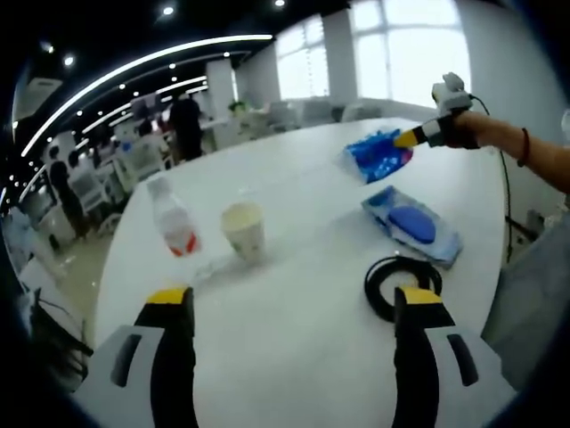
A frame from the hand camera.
Q: Roughly how long would you say the paper cup is in millimetres?
A: 88 mm
Q: How wide is the paper cup where the fingers would close on it in millimetres?
A: 55 mm
Q: Checking: how far is the paper cup from my camera right now in millimetres?
A: 283 mm
Q: How far from the camera would you say the blue packet @ column 375, row 155 is in millimetres?
A: 286 mm
